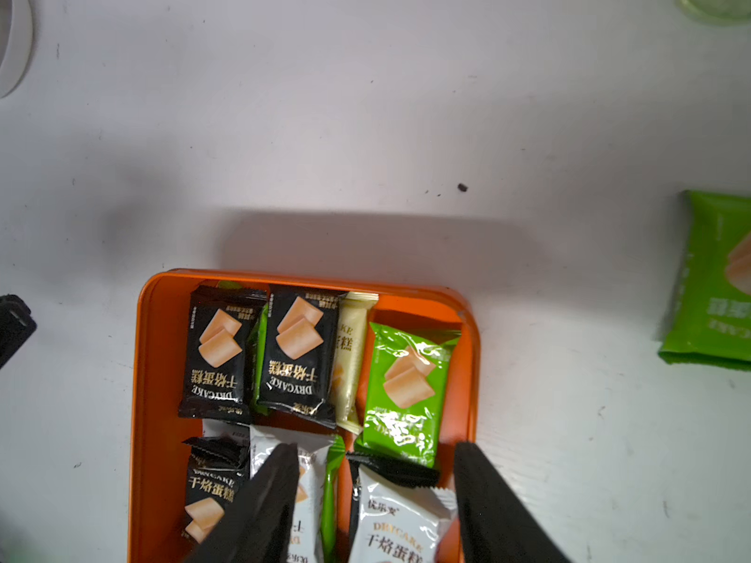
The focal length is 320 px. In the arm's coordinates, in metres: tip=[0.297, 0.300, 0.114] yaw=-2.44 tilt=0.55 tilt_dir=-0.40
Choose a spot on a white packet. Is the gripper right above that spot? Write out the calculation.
White packet: at (407, 517)
Going straight down, the gripper lands at: (414, 379)
Gap right in the picture: about 0.000 m
Gap up in the picture: about -0.062 m
Picture right, in the arm's axes = (cos(yaw), sin(yaw)) = (cos(-2.44), sin(-2.44)) = (-0.764, -0.645)
Picture up, in the arm's axes = (-sin(yaw), cos(yaw)) = (0.645, -0.764)
Move = gap right * picture right + gap up * picture up = 0.000 * (-0.764, -0.645) + (-0.062) * (0.645, -0.764) = (-0.040, 0.047) m
Target = tip + move = (0.297, 0.300) + (-0.040, 0.047) = (0.257, 0.347) m
Length of the move = sqrt((-0.040)^2 + 0.047^2) = 0.062 m
Lined up (within 0.02 m)? 0.062 >= 0.02, so no
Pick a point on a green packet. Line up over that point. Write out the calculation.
Green packet: at (410, 362)
Going straight down, the gripper lands at: (414, 379)
Gap right in the picture: about -0.001 m
Gap up in the picture: about 0.009 m
Picture right, in the arm's axes = (cos(yaw), sin(yaw)) = (cos(-2.44), sin(-2.44)) = (-0.764, -0.645)
Picture up, in the arm's axes = (-sin(yaw), cos(yaw)) = (0.645, -0.764)
Move = gap right * picture right + gap up * picture up = -0.001 * (-0.764, -0.645) + 0.009 * (0.645, -0.764) = (0.007, -0.006) m
Target = tip + move = (0.297, 0.300) + (0.007, -0.006) = (0.304, 0.294) m
Length of the move = sqrt(0.007^2 + (-0.006)^2) = 0.009 m
Lined up to begin with (within 0.02 m)? 0.009 < 0.02, so yes
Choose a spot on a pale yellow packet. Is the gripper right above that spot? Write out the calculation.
Pale yellow packet: at (357, 301)
Going straight down, the gripper lands at: (414, 379)
Gap right in the picture: about -0.034 m
Gap up in the picture: about 0.040 m
Picture right, in the arm's axes = (cos(yaw), sin(yaw)) = (cos(-2.44), sin(-2.44)) = (-0.764, -0.645)
Picture up, in the arm's axes = (-sin(yaw), cos(yaw)) = (0.645, -0.764)
Move = gap right * picture right + gap up * picture up = -0.034 * (-0.764, -0.645) + 0.040 * (0.645, -0.764) = (0.052, -0.009) m
Target = tip + move = (0.297, 0.300) + (0.052, -0.009) = (0.349, 0.291) m
Length of the move = sqrt(0.052^2 + (-0.009)^2) = 0.053 m
Lined up (within 0.02 m)? 0.053 >= 0.02, so no
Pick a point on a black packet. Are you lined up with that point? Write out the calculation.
Black packet: at (223, 309)
Going straight down, the gripper lands at: (414, 379)
Gap right in the picture: about -0.112 m
Gap up in the picture: about 0.035 m
Picture right, in the arm's axes = (cos(yaw), sin(yaw)) = (cos(-2.44), sin(-2.44)) = (-0.764, -0.645)
Picture up, in the arm's axes = (-sin(yaw), cos(yaw)) = (0.645, -0.764)
Move = gap right * picture right + gap up * picture up = -0.112 * (-0.764, -0.645) + 0.035 * (0.645, -0.764) = (0.108, 0.045) m
Target = tip + move = (0.297, 0.300) + (0.108, 0.045) = (0.405, 0.345) m
Length of the move = sqrt(0.108^2 + 0.045^2) = 0.117 m
Lined up (within 0.02 m)? 0.117 >= 0.02, so no
